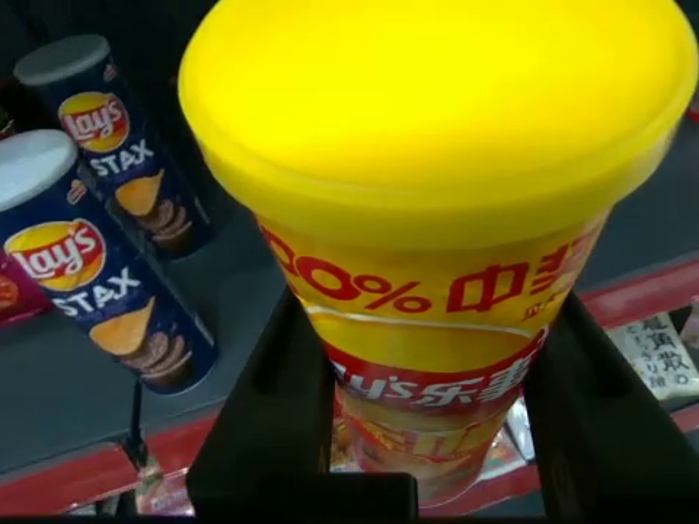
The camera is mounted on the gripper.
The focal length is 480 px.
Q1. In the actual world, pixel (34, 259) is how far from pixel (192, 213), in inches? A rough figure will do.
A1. 9 inches

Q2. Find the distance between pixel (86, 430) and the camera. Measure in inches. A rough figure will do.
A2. 16 inches

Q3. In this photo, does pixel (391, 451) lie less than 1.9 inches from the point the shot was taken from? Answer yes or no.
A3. no

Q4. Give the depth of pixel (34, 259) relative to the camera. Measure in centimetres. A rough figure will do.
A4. 29 centimetres

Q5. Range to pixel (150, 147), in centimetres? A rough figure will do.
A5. 44 centimetres

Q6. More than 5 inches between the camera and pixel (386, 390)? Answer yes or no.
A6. no

